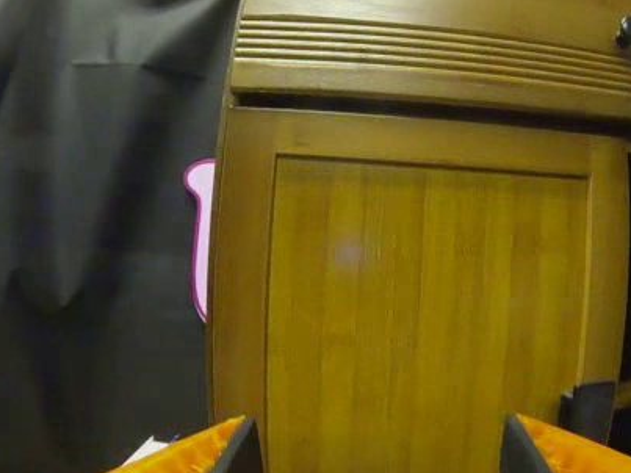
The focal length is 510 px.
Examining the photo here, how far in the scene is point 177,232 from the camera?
0.69 meters

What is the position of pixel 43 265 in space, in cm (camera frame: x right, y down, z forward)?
(-36.6, 5.1, 60.1)

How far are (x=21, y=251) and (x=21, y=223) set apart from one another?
4.1cm

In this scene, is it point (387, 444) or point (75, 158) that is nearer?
point (387, 444)

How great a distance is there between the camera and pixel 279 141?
286mm

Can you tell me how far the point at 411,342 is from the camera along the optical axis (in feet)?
0.94

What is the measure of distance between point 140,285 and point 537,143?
1.880ft

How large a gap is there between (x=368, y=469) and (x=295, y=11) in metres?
0.33

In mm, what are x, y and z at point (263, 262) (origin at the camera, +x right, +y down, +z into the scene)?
(-29, 17, 282)

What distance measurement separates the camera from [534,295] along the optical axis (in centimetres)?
28.7

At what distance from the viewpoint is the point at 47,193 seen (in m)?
0.61

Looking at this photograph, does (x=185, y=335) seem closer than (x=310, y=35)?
No

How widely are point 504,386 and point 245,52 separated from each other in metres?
0.28

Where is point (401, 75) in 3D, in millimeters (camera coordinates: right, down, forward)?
(50, -109, 282)

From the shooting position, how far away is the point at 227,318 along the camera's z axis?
28.0 centimetres

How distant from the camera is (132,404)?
670 millimetres

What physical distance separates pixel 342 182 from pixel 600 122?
0.18 m

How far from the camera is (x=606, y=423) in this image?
0.25 metres

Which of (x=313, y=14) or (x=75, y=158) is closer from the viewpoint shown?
(x=313, y=14)

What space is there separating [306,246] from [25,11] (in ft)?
1.94

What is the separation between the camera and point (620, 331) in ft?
0.93
